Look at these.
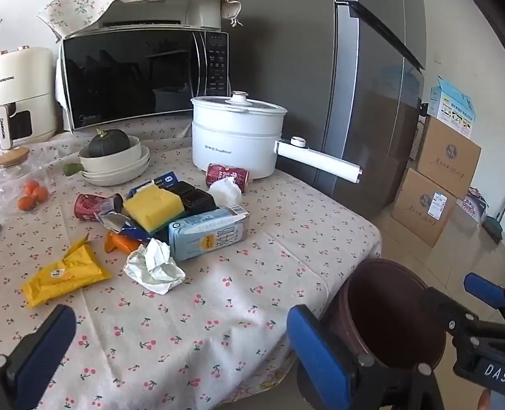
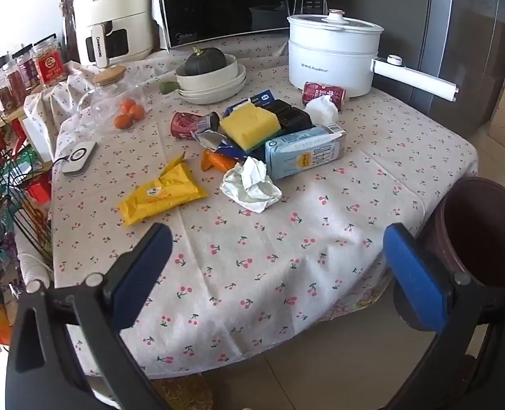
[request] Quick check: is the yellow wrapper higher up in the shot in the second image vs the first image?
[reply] yes
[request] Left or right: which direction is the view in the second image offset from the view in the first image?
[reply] left
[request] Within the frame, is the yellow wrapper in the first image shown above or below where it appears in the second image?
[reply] below
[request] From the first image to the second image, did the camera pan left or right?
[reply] left
